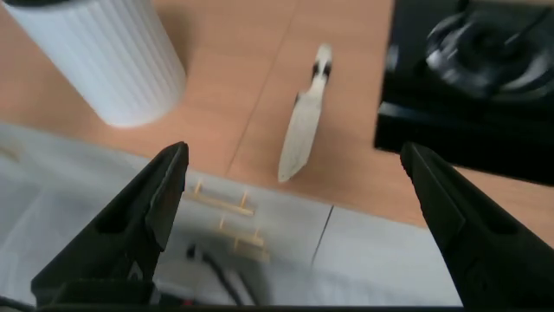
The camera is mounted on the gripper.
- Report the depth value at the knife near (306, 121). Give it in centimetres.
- 42.9 cm
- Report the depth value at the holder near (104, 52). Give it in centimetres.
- 32.6 cm
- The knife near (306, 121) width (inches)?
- 1.7 in
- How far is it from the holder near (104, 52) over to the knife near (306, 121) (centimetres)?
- 27.5 cm
